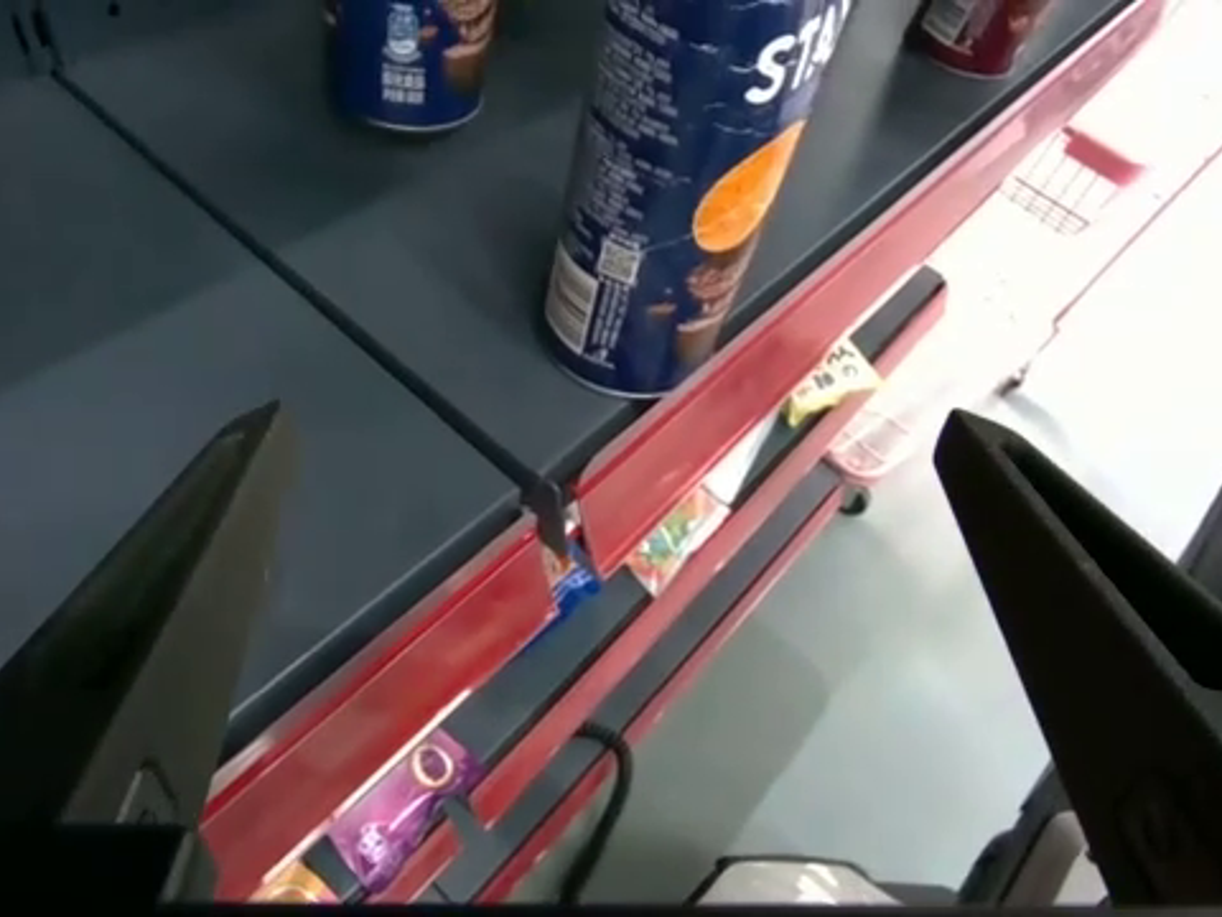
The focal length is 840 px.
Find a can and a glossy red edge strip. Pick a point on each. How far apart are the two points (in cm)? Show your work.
Can: pixel (709, 62), depth ≈ 20.9 cm
Glossy red edge strip: pixel (647, 469), depth ≈ 30.4 cm
Difference in the image plane ≈ 10.1 cm
Depth difference = 30.4 − 20.9 = 9.5 cm
Distance = √(difference in the image plane² + depth difference²) = √(10.1² + 9.5²) = 13.9 cm
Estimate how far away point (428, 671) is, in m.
0.249
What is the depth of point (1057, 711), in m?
0.100
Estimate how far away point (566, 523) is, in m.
0.284
